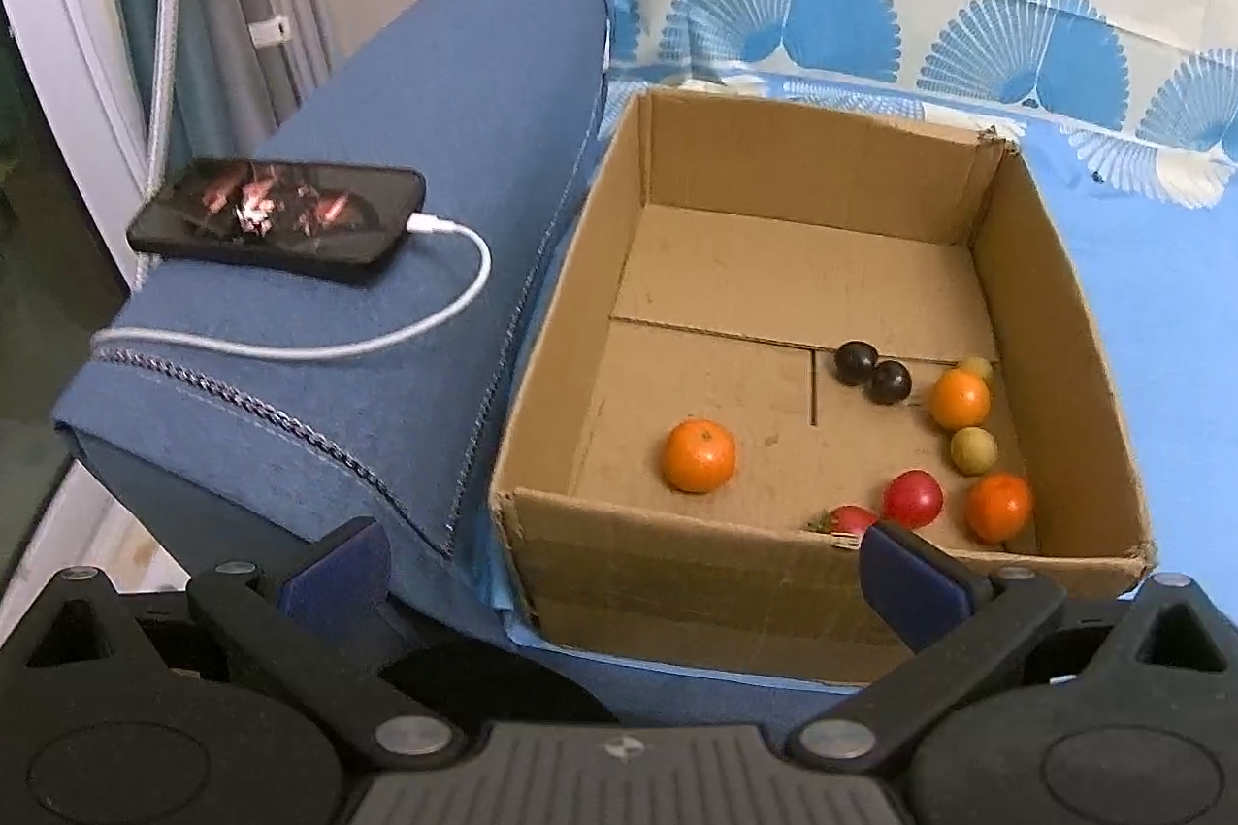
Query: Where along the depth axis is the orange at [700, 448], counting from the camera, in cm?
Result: 36 cm
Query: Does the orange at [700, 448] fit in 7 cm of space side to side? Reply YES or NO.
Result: YES
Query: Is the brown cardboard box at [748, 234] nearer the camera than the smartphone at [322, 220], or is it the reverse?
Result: The smartphone
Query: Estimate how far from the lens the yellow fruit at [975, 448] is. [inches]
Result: 14 in
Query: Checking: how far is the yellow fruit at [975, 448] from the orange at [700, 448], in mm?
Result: 156 mm
